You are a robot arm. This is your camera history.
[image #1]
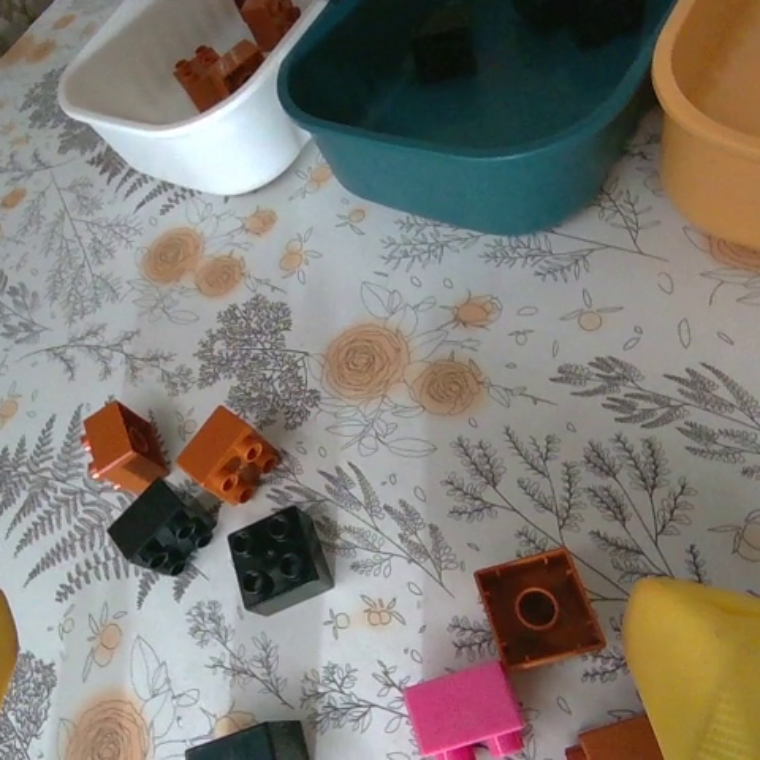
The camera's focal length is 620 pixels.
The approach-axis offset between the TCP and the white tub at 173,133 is 26.0 cm.
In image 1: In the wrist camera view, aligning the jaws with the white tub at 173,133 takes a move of 6.8 cm to the left and 5.3 cm up.
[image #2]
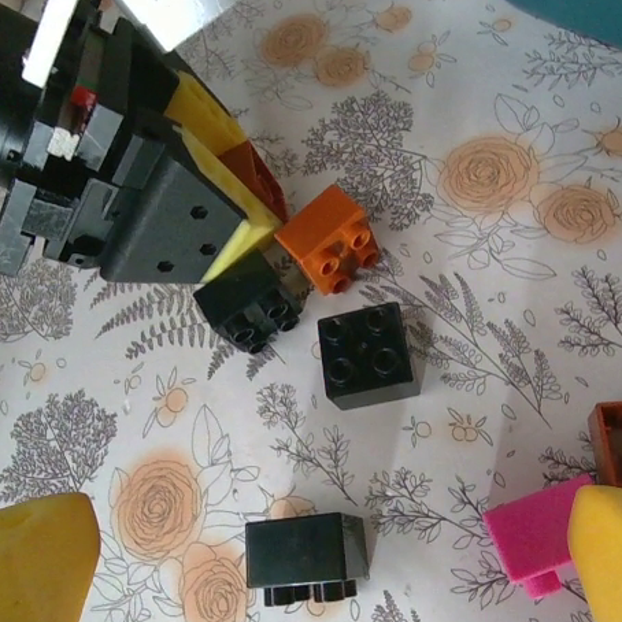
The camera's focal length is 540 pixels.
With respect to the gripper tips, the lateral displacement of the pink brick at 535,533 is 5.5 cm to the right.
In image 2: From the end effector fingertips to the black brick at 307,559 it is 7.5 cm.
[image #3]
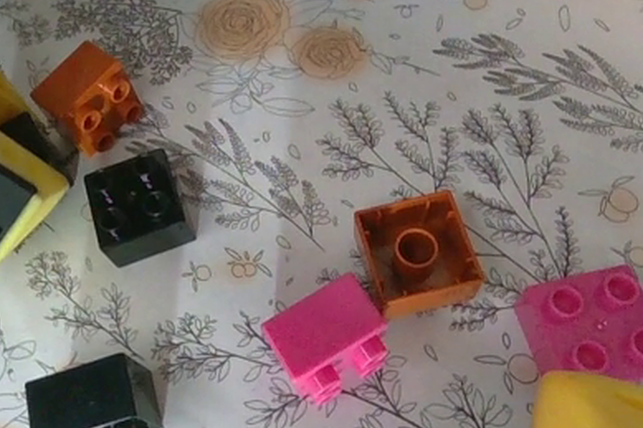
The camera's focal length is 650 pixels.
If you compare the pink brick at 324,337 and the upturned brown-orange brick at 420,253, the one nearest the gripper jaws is the pink brick.
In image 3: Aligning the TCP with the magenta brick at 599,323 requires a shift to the right.
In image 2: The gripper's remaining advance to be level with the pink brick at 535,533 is 3.5 cm.
